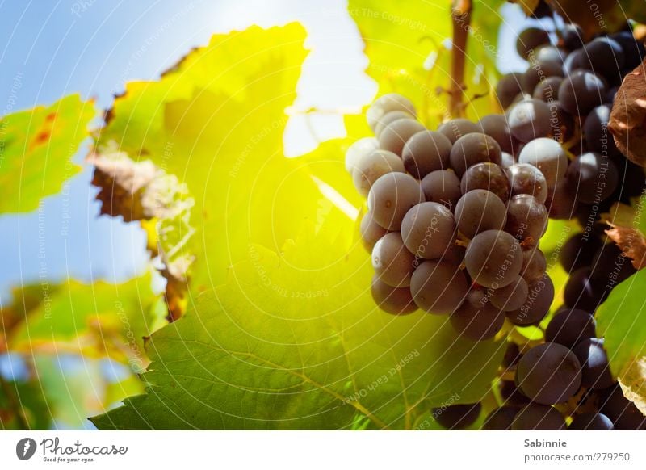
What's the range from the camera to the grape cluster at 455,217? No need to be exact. 207 millimetres.
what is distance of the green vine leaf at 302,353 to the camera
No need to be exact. 234 millimetres.
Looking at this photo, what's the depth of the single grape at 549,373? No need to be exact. 215 millimetres.
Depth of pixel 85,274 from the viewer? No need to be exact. 250 millimetres.
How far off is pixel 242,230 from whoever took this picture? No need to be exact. 248 millimetres.
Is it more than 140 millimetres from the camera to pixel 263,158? Yes.
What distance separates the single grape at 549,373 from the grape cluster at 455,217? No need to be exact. 45 millimetres.
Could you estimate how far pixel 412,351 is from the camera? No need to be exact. 237 millimetres.
